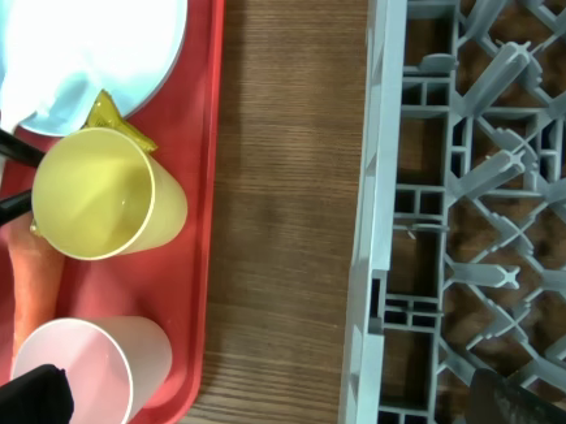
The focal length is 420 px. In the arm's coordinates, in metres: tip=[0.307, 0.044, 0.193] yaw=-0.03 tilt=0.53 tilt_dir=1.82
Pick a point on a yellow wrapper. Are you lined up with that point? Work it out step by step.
Yellow wrapper: pixel (104, 116)
Spot straight below the gripper: (312, 304)
Error right in the image ≈ -0.143 m
Error up in the image ≈ 0.132 m
Image right, in the arm's axes = (cos(yaw), sin(yaw)) = (cos(-0.03), sin(-0.03)) = (1.000, -0.030)
Image up, in the arm's axes = (-sin(yaw), cos(yaw)) = (0.030, 1.000)
Move = error right · image right + error up · image up = -0.143 · (1.000, -0.030) + 0.132 · (0.030, 1.000) = (-0.139, 0.136) m
Goal = tip + move = (0.307, 0.044) + (-0.139, 0.136) = (0.168, 0.180) m
Distance to move = √((-0.139)² + 0.136²) = 0.194 m
Lined up (within 0.02 m)? 0.194 ≥ 0.02, so no
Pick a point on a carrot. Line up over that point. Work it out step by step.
Carrot: pixel (38, 260)
Spot straight below the gripper: (312, 304)
Error right in the image ≈ -0.192 m
Error up in the image ≈ 0.030 m
Image right, in the arm's axes = (cos(yaw), sin(yaw)) = (cos(-0.03), sin(-0.03)) = (1.000, -0.030)
Image up, in the arm's axes = (-sin(yaw), cos(yaw)) = (0.030, 1.000)
Move = error right · image right + error up · image up = -0.192 · (1.000, -0.030) + 0.030 · (0.030, 1.000) = (-0.191, 0.036) m
Goal = tip + move = (0.307, 0.044) + (-0.191, 0.036) = (0.116, 0.080) m
Distance to move = √((-0.191)² + 0.036²) = 0.194 m
Lined up to begin with (within 0.02 m)? 0.194 ≥ 0.02, so no
